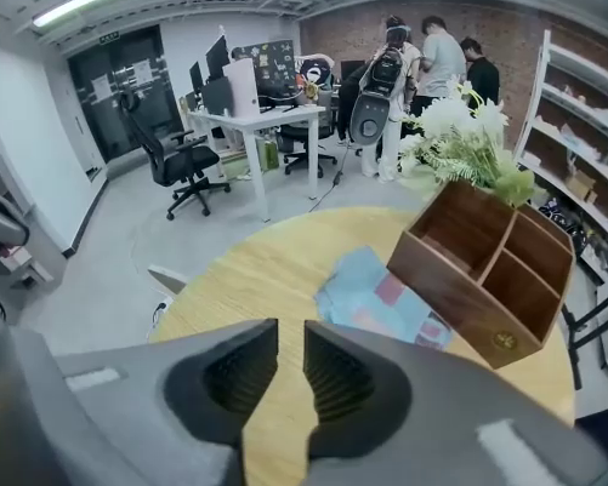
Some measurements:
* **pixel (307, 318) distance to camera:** 20.3 cm.
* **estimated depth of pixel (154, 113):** 250.3 cm.
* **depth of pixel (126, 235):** 131.4 cm.
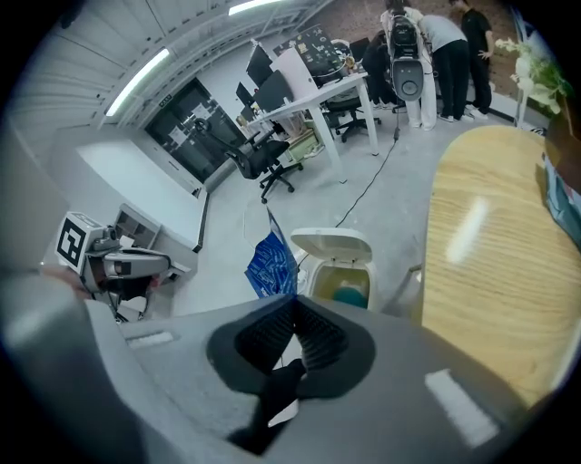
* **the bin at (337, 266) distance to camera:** 44.0 cm.
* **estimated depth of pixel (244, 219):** 167.5 cm.
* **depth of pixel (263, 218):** 147.7 cm.
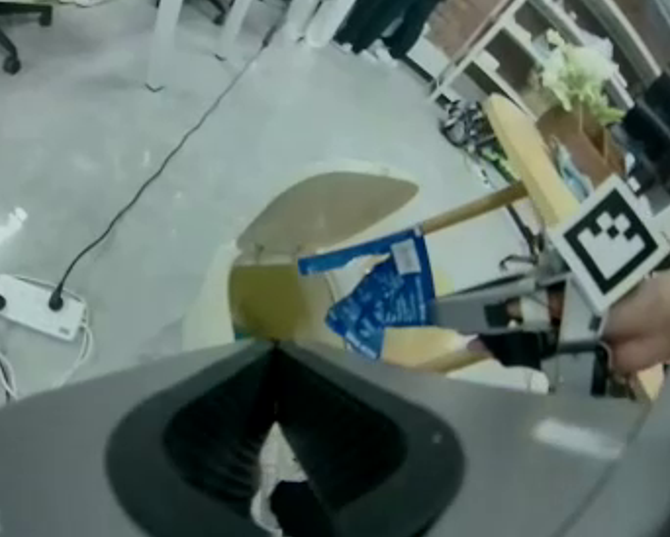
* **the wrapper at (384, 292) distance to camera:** 28.5 cm.
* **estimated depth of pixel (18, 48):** 50.4 cm.
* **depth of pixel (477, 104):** 218.0 cm.
